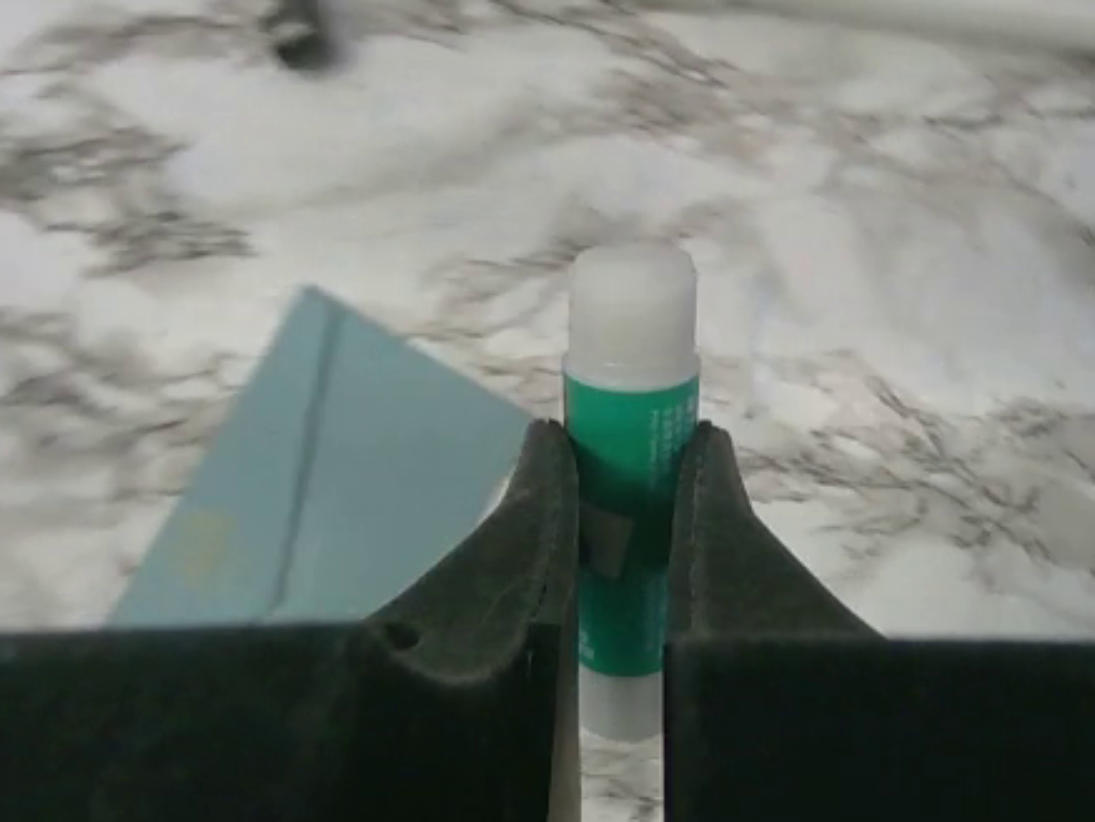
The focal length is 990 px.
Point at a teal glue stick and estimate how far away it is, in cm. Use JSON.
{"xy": [632, 367], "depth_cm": 12.8}
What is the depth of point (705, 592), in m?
0.084
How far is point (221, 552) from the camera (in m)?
0.389
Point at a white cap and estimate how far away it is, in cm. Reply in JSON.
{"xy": [632, 291], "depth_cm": 12.7}
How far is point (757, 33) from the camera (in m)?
0.403
